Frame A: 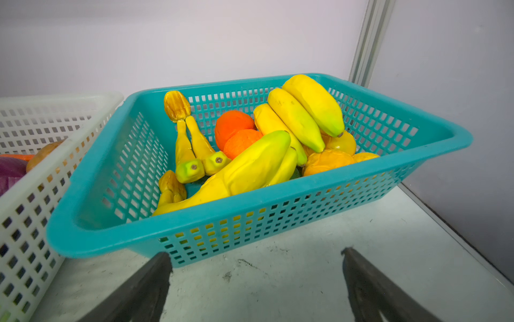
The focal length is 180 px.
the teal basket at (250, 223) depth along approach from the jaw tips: 53 millimeters
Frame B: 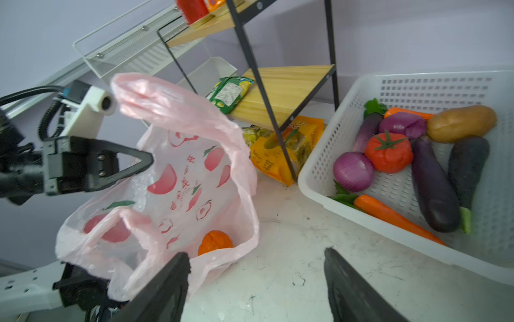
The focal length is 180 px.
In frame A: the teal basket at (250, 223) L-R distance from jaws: Left: 1 millimeter
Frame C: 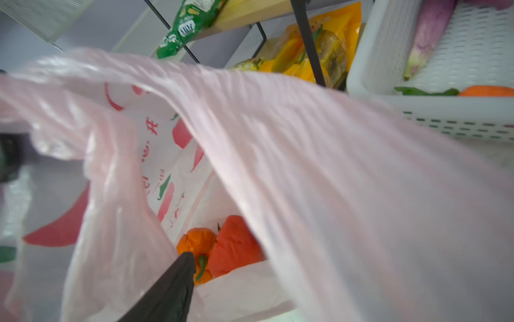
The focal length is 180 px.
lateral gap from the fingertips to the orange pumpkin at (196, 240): Left: 82 millimeters
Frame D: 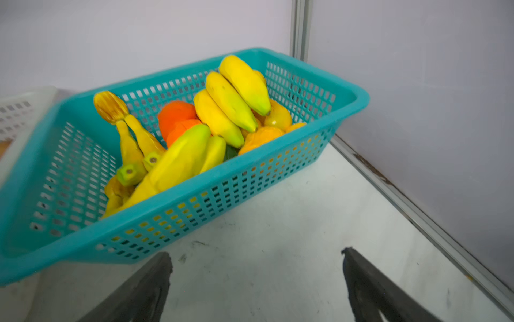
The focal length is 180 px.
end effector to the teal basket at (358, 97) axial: 143 millimeters
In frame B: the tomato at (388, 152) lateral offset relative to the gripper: Right: 250 millimeters
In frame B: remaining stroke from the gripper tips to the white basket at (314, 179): 226 millimeters
